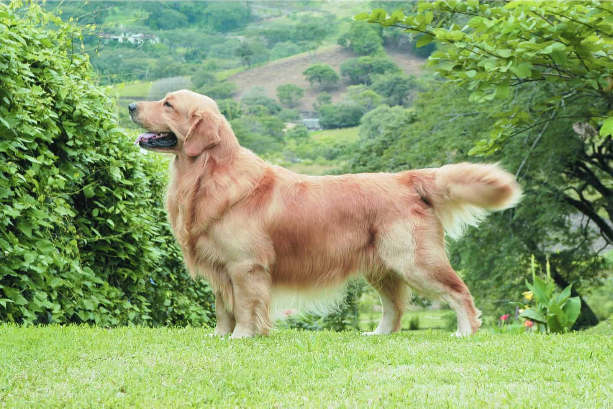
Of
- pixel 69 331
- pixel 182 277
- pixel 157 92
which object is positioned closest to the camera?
pixel 69 331

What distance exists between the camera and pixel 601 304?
82.2 feet

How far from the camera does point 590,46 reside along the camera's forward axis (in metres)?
6.07

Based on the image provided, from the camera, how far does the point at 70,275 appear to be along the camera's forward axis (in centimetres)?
591

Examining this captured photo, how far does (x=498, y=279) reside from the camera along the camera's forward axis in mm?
17938

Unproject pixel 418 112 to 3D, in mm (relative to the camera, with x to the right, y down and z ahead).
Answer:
(4329, -3547, 24578)

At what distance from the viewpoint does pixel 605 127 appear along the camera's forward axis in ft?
17.8

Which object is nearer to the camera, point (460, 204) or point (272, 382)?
point (272, 382)

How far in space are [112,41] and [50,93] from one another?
8198 millimetres

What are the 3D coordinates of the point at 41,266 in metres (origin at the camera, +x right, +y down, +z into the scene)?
(-2.29, 0.54, 5.54)

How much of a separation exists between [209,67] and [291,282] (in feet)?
236

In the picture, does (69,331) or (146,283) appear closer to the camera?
(69,331)

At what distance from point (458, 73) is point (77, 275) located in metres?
4.28

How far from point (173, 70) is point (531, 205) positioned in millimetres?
49758

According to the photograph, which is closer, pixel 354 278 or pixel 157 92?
pixel 354 278

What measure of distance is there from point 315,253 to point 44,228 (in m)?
2.48

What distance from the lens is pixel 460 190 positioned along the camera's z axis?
571 centimetres

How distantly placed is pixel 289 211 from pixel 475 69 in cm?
253

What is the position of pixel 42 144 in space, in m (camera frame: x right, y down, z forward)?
(-2.42, -0.55, 5.84)

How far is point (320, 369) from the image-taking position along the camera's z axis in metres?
4.11

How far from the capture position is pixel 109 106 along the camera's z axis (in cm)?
699

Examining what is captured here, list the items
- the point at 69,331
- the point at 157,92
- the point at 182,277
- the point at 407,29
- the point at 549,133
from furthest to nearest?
the point at 157,92 > the point at 549,133 > the point at 182,277 > the point at 407,29 > the point at 69,331

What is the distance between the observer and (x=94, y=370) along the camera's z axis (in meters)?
3.99
